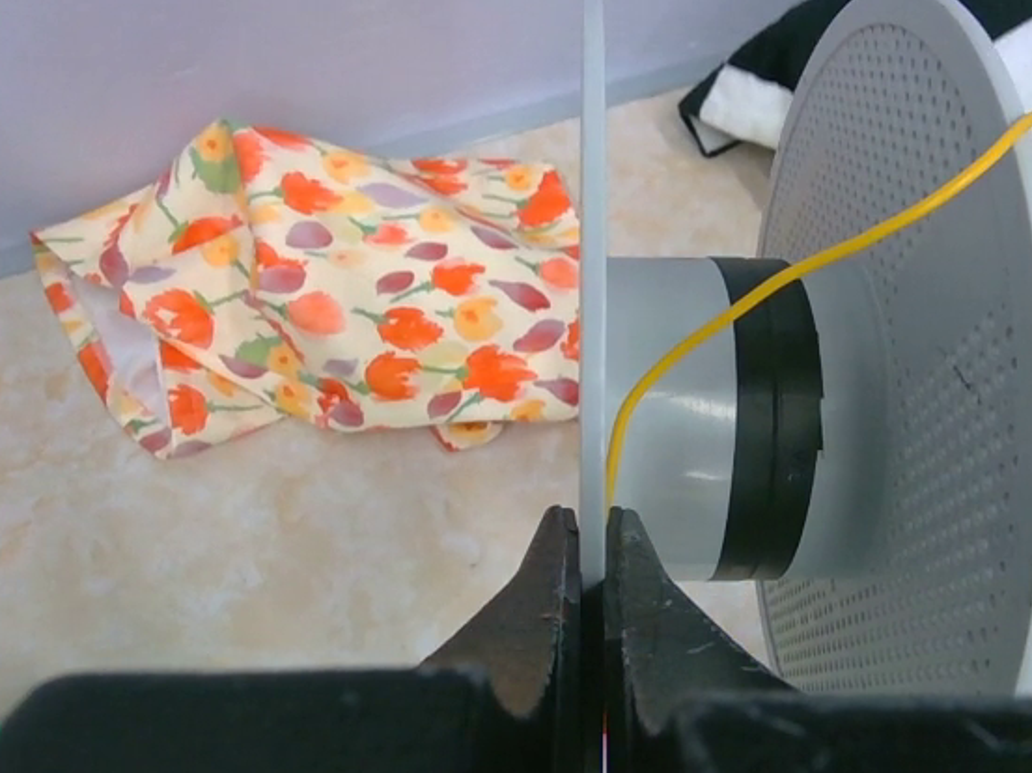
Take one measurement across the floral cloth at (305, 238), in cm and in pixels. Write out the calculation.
Physical size ≈ 17.8 cm
Edge pixels: (302, 136), (311, 422)
Apparent size = √((311 - 302)² + (422 - 136)²) = 286 px
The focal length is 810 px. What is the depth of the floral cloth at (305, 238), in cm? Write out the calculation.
Depth = focal length × physical size / apparent size = 810 × 17.8 / 286 = 50.4 cm
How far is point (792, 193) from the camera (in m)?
0.213
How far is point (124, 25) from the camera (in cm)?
46.3
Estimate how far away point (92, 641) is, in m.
0.456
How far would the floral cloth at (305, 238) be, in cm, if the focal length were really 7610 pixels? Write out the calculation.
Depth = focal length × physical size / apparent size = 7610 × 17.8 / 286 = 473.6 cm
